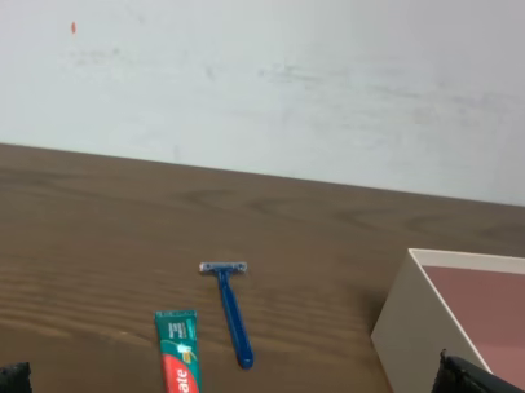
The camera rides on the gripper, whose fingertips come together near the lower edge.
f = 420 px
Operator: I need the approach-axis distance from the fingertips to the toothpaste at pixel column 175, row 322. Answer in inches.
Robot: 7.5 inches
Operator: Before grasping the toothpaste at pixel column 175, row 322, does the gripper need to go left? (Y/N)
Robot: Y
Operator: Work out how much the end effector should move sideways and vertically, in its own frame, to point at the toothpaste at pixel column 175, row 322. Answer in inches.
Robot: 1.5 inches left and 5.2 inches down
